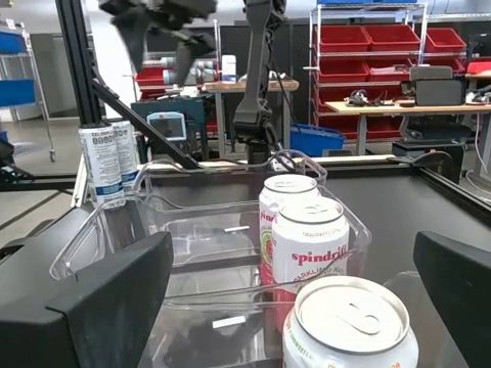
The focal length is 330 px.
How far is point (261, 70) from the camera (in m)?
0.699
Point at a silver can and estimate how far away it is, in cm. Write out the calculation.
Location: (347, 331)
Opposite edges: (285, 322), (409, 322)
Apparent span = 409 − 285 = 124 px
Physical span ≈ 6.3 cm
Depth = focal length × physical span / apparent span = 330 × 6.3 / 124 = 16.8 cm
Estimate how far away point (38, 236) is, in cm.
51.1
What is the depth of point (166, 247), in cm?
10.1
